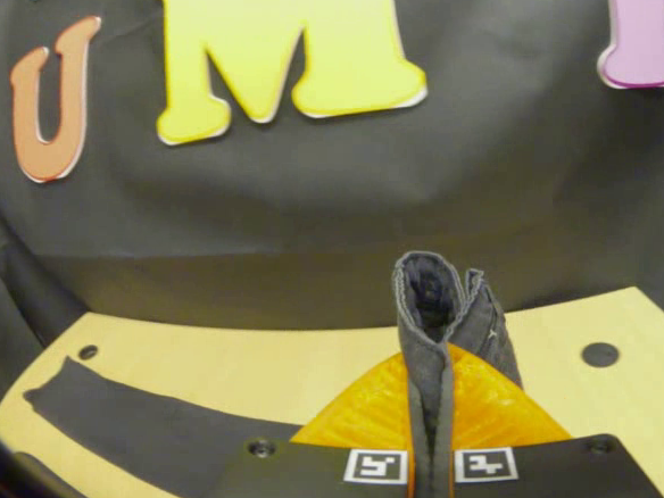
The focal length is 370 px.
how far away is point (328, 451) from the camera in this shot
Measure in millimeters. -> 74 millimeters
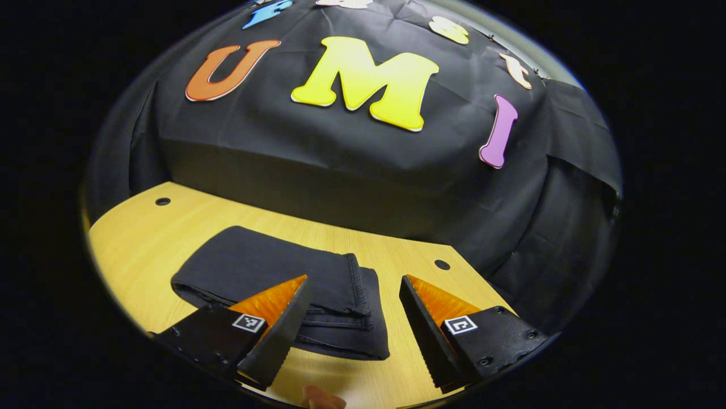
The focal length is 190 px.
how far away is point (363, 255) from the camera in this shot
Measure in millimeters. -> 404 millimeters
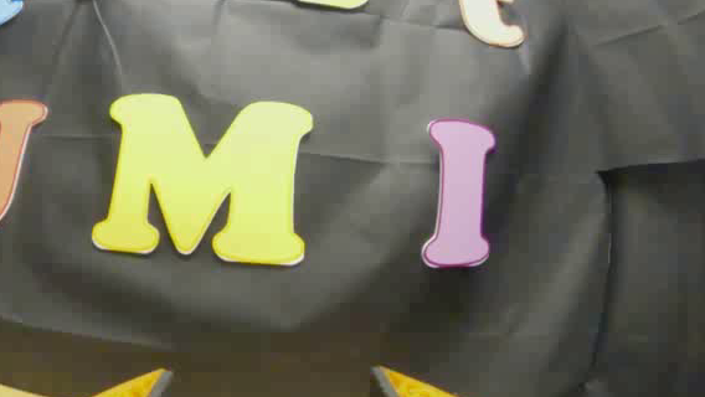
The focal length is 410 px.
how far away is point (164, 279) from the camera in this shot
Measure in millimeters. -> 623 millimeters
